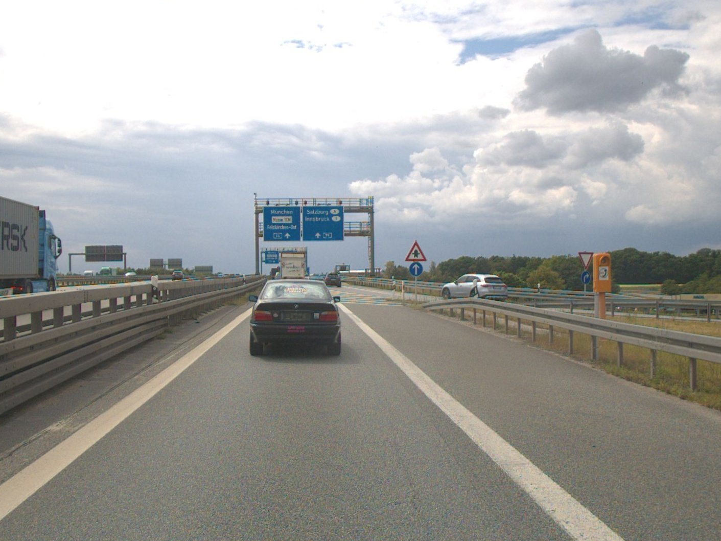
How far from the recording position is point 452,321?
2606 cm

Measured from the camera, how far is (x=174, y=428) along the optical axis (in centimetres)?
801

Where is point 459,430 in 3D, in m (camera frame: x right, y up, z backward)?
(0.95, -1.48, -8.04)

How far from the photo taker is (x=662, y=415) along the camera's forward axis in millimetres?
9127

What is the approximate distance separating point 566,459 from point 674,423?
2.37 m

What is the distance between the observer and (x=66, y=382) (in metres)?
10.5

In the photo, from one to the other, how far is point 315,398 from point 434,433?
232 centimetres

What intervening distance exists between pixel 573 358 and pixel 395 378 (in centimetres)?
495

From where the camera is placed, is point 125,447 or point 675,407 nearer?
point 125,447

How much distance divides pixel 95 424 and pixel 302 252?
65.7 metres

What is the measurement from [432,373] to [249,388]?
3.19 m

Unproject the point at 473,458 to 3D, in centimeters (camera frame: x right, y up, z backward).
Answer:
(93, -147, -683)

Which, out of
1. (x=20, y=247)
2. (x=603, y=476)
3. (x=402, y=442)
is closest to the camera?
(x=603, y=476)

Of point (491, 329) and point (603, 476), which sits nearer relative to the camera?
point (603, 476)

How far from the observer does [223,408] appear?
30.0 feet

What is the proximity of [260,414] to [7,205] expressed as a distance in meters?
24.8

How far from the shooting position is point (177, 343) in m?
17.3

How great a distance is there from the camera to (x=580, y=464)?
6.60 meters

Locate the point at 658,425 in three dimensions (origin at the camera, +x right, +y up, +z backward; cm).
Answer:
(299, -148, -843)

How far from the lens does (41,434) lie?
7.59 m

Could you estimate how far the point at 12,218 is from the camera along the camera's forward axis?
30.7 metres

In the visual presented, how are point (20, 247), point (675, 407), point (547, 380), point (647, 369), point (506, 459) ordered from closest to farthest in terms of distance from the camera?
point (506, 459) < point (675, 407) < point (547, 380) < point (647, 369) < point (20, 247)

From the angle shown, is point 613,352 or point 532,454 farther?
point 613,352
